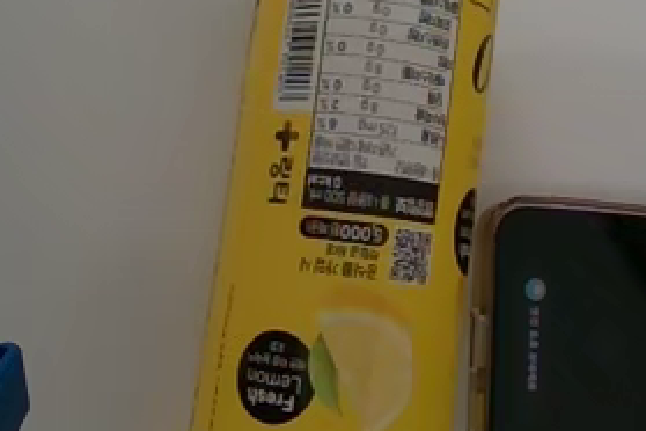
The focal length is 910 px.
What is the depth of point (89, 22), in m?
0.258
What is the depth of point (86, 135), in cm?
25.4
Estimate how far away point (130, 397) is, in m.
0.246
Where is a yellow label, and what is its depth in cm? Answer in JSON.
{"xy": [355, 281], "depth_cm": 20.1}
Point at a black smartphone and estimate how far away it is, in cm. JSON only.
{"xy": [626, 355], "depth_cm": 24.2}
